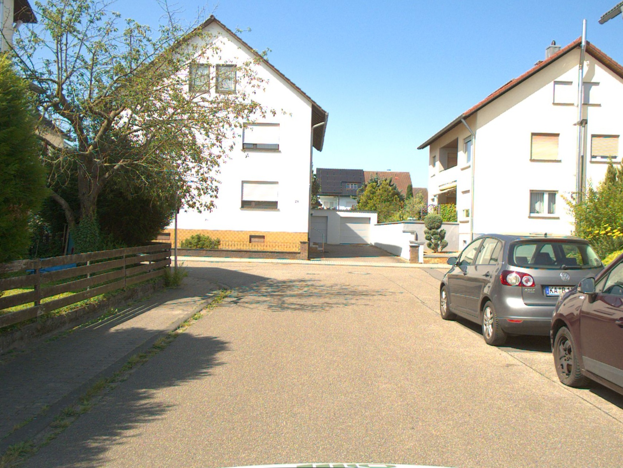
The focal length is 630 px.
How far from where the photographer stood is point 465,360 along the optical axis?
25.5 ft

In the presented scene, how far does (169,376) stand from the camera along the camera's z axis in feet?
22.1

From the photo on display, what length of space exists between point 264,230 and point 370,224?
67.8 feet

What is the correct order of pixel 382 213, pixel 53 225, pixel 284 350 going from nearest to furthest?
pixel 284 350 → pixel 53 225 → pixel 382 213

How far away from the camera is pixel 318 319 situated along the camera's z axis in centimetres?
1093

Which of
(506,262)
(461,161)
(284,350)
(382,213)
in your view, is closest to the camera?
(284,350)

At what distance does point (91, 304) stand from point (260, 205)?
21.9 metres

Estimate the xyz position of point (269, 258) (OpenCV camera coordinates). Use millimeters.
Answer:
(-2010, 1094, 29882)

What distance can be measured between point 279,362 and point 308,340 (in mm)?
1440

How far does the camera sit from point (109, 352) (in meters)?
7.77

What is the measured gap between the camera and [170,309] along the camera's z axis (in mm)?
11988

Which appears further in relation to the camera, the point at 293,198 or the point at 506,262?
the point at 293,198

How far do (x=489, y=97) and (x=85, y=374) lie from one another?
28.4 m

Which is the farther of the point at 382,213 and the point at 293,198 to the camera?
the point at 382,213

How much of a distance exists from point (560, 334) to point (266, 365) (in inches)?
132

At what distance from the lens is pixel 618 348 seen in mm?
5645

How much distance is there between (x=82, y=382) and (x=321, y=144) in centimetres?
3753

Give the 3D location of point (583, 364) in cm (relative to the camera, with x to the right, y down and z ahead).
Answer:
(281, 129, 649)

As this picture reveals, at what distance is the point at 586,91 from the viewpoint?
105ft

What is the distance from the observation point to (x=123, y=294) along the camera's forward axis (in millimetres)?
12292

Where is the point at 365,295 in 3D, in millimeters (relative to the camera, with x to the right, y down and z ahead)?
(1280, 1403, 14970)

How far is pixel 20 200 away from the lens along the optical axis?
7.09m

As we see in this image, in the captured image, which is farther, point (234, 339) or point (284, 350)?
point (234, 339)
